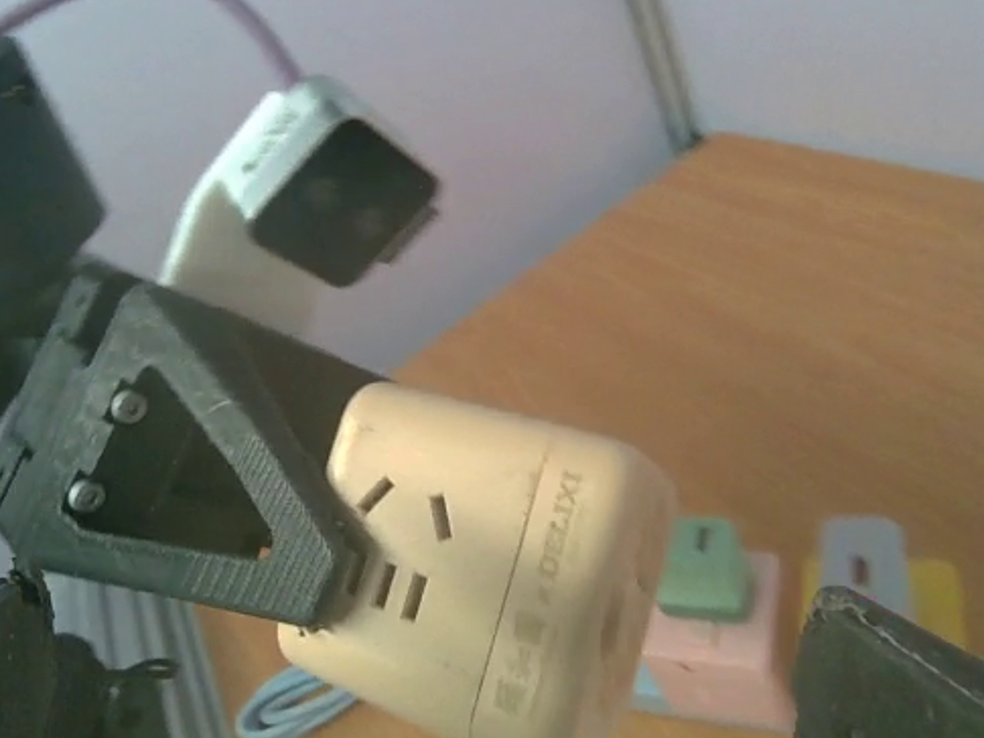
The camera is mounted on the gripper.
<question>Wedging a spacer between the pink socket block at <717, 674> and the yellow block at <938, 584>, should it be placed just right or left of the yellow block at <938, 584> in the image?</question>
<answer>left</answer>
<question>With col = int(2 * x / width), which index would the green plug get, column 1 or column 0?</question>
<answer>column 1</answer>
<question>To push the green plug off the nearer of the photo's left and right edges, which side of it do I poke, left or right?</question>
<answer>left</answer>
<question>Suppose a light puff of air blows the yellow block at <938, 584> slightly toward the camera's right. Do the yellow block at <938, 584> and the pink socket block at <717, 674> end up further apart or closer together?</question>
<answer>further apart</answer>
